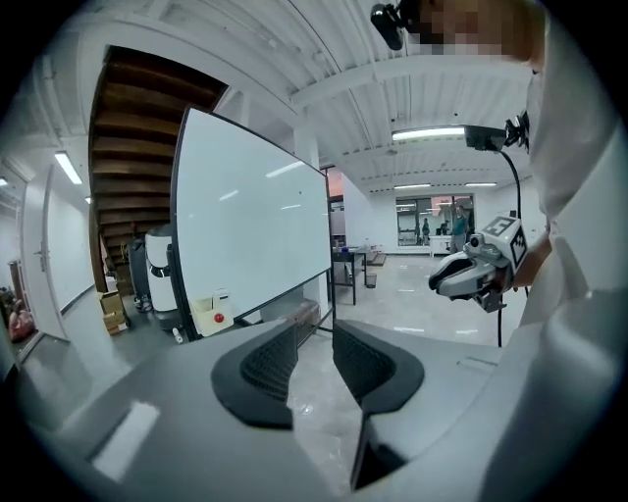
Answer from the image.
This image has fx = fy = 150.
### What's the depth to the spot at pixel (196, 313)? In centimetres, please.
36.1 centimetres from the camera.

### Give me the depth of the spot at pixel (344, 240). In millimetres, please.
Close to 5811 millimetres.

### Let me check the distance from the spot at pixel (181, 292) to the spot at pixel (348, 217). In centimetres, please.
That's roughly 569.3 centimetres.

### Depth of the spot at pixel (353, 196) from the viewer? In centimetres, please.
About 536.0 centimetres.

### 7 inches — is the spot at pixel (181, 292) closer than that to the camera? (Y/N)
N

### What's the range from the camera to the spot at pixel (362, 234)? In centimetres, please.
I'd say 552.7 centimetres.

